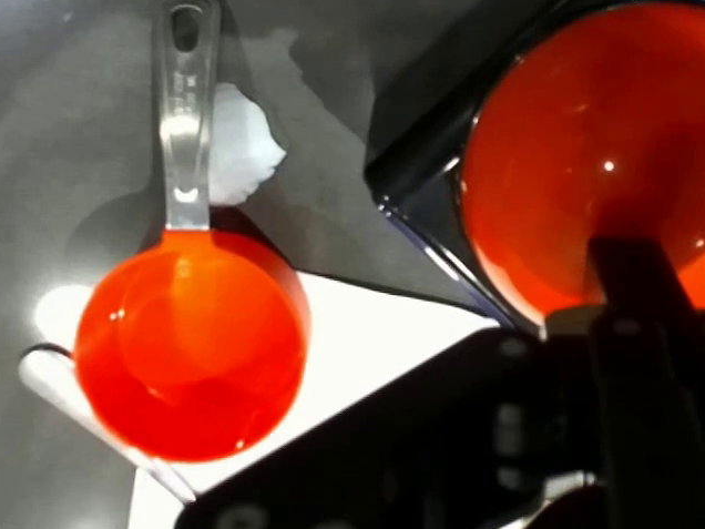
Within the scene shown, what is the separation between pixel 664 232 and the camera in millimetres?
165

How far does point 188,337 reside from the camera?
31.4cm

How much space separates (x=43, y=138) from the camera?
0.294 m

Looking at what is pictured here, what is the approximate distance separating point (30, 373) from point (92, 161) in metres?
0.093

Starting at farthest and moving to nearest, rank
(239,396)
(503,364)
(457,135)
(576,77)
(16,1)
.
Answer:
(239,396) → (16,1) → (457,135) → (576,77) → (503,364)

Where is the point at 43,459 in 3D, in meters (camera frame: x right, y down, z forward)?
(-0.123, 0.078, 0.361)

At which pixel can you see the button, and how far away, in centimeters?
(649, 112), 16.4 centimeters

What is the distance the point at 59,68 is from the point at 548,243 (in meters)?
0.183

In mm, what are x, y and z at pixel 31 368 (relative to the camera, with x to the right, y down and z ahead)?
(-120, 39, 337)

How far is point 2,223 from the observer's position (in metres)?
0.311

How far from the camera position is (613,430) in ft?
0.303

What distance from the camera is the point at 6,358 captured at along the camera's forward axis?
0.339 meters

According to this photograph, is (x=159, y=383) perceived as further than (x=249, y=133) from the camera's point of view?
Yes

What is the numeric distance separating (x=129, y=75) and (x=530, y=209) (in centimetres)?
16.0

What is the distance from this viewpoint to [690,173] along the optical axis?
0.163 meters

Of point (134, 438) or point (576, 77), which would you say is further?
point (134, 438)

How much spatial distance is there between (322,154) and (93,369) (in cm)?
10.5

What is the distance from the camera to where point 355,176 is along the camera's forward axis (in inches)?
11.41
